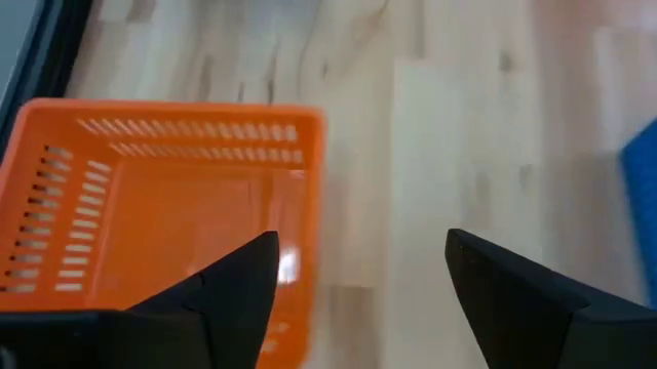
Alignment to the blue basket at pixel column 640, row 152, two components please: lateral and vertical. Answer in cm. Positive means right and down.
(+16.1, -1.2)
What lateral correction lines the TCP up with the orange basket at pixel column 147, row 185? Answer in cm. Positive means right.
-12.8
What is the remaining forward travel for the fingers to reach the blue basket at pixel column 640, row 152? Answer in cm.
8.3
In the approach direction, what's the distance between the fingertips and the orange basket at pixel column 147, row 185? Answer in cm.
10.3
